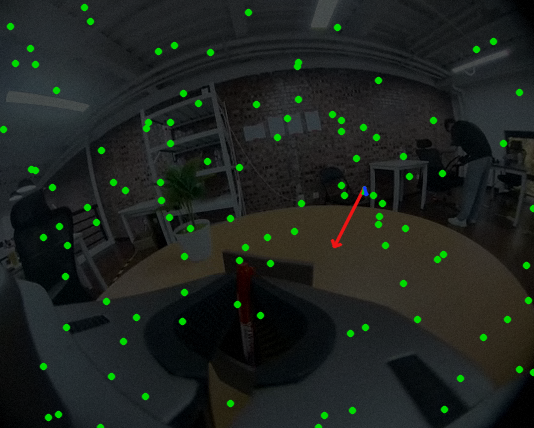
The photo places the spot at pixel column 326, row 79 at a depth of 1.7m.
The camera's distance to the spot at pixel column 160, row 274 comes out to 0.3m.
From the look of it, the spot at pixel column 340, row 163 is 2.1m from the camera.
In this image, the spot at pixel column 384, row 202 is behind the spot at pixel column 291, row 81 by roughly 0.6m.
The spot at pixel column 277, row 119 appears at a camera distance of 1.8m.
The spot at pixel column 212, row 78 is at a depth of 1.6m.
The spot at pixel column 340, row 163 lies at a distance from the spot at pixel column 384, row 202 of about 1.1m.
